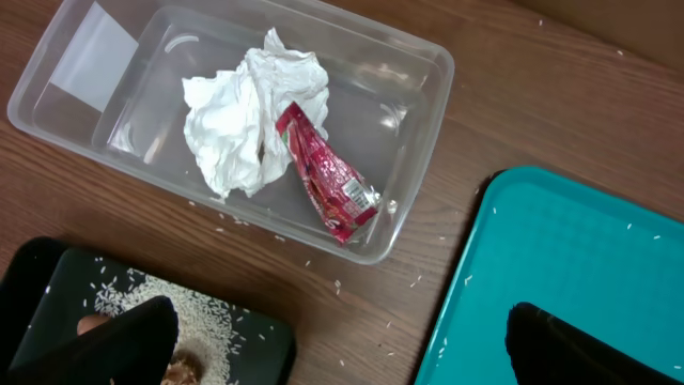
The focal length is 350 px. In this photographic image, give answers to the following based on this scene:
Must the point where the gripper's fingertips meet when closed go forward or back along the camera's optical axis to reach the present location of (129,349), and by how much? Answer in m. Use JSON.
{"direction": "back", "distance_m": 0.020}

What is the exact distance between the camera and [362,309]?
1.139 ft

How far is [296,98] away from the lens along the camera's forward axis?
0.35 m

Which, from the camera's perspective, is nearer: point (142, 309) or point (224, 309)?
point (142, 309)

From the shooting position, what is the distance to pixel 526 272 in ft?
1.16

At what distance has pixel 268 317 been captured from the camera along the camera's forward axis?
34.1 centimetres

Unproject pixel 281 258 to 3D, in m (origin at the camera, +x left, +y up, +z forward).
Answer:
(0.064, -0.066, 0.355)

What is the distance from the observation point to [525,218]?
0.36 metres

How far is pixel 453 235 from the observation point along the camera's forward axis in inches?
14.19

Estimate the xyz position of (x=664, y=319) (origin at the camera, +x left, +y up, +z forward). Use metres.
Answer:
(-0.321, -0.126, 0.345)

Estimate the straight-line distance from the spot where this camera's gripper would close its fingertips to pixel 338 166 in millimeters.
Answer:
252

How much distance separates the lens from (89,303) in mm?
343

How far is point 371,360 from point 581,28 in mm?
439

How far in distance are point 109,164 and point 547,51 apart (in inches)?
19.24

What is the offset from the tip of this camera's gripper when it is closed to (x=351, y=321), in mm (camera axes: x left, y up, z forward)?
(-8, -93, 250)

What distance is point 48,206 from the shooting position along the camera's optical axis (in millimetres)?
362

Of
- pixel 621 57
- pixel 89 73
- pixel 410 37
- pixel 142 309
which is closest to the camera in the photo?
pixel 142 309

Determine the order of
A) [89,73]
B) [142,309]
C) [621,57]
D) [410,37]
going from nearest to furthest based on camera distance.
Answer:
[142,309], [410,37], [89,73], [621,57]

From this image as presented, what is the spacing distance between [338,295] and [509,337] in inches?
10.47

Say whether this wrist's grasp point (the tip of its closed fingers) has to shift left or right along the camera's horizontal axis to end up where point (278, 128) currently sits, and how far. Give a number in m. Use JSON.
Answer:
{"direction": "left", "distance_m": 0.064}

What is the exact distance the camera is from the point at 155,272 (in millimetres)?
352

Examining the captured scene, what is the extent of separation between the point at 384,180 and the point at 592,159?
23.1cm

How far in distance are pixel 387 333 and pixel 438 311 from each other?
0.06 meters

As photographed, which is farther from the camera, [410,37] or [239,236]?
[239,236]

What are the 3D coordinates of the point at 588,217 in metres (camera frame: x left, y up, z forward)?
(-0.257, -0.025, 0.361)

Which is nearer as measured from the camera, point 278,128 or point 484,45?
point 278,128

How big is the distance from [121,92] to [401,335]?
0.39m
